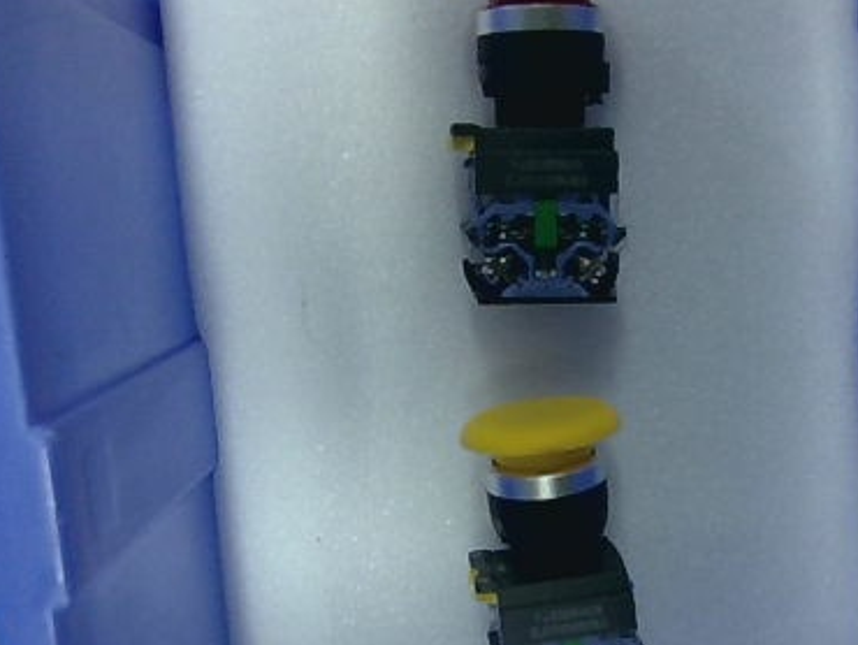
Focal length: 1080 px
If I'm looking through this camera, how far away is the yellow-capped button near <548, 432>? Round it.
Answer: 0.25 meters
